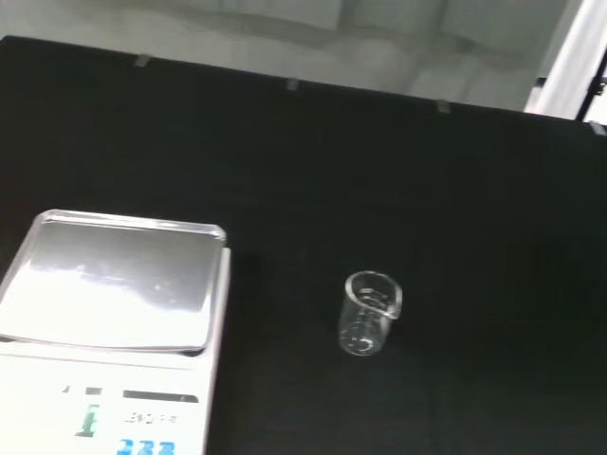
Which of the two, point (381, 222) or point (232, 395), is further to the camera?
point (381, 222)

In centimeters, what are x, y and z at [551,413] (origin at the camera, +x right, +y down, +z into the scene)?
(24.3, 18.4, 58.0)

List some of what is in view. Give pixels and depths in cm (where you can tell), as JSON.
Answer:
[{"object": "black cloth", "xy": [285, 161], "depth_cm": 83.7}, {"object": "white scale", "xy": [115, 332], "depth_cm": 49.3}, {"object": "beaker", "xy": [370, 314]}]

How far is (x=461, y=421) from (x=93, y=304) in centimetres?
35.8

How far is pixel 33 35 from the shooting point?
1.253 meters

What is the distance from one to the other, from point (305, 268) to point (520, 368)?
25.6 centimetres

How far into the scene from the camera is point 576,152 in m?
0.970

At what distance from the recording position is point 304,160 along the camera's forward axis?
0.846 m

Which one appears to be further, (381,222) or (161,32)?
(161,32)

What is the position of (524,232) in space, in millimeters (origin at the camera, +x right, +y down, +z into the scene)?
(295, 6, 791)

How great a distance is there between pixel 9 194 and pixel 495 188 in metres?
0.657

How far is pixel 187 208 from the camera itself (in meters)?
0.732

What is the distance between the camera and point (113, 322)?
1.640ft

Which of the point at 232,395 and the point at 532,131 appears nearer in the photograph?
the point at 232,395

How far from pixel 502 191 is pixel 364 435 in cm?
46.5

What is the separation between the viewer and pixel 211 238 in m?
0.587

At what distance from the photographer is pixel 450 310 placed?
66.4 centimetres

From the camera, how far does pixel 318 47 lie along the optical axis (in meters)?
1.248
